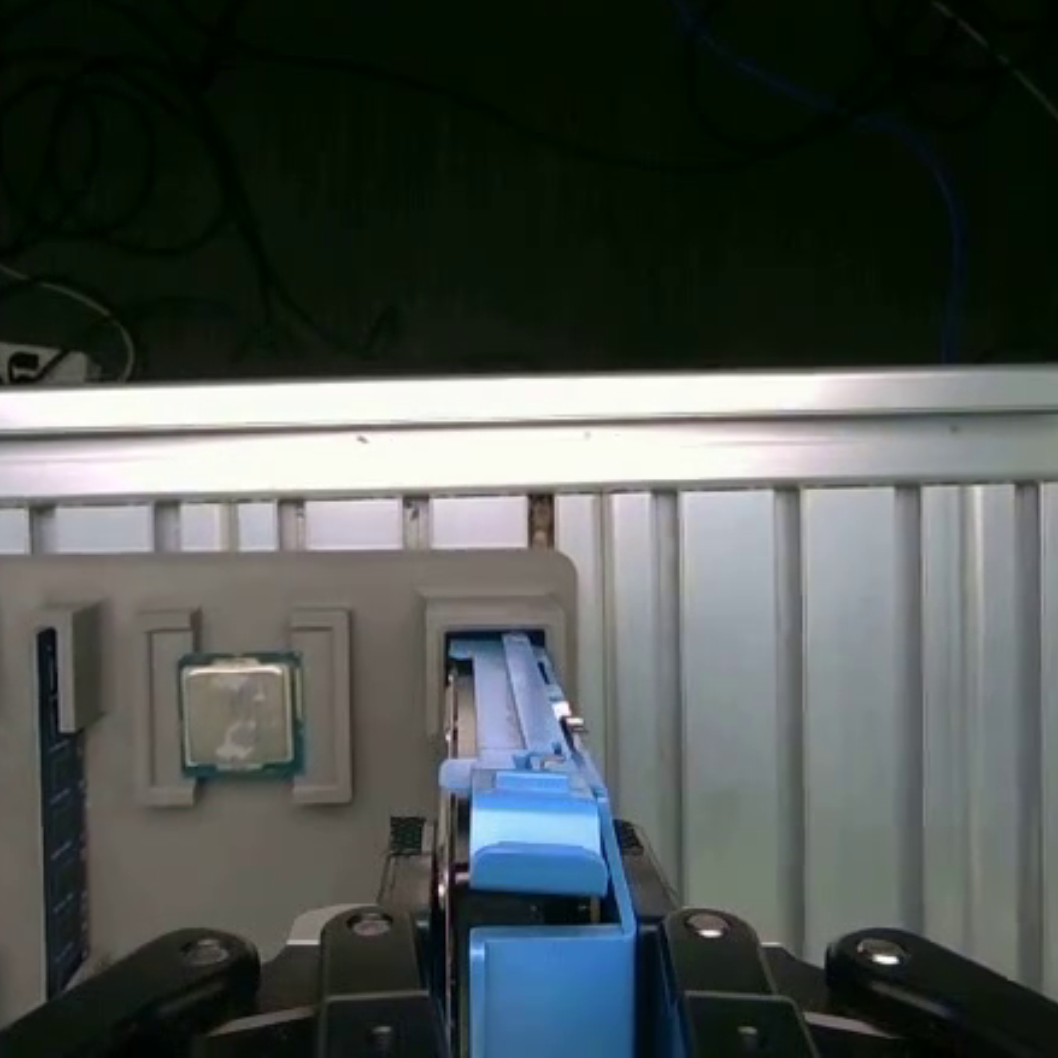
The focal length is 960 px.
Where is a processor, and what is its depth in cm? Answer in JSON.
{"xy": [239, 714], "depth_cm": 28.7}
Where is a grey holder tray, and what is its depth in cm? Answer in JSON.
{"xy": [396, 601], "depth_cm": 30.0}
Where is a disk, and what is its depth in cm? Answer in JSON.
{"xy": [507, 712], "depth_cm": 19.4}
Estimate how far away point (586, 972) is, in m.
0.113
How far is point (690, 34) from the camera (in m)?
1.142
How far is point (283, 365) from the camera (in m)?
1.143
